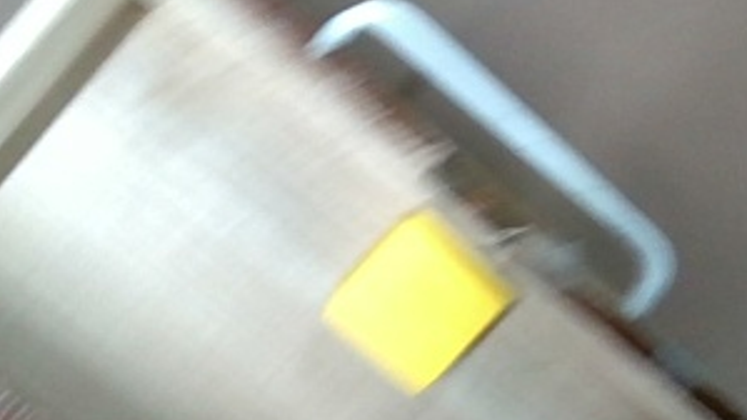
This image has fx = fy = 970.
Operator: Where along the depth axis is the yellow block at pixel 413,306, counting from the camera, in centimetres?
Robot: ~37.6 centimetres.
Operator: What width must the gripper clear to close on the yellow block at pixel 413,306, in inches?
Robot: ~2.4 inches.
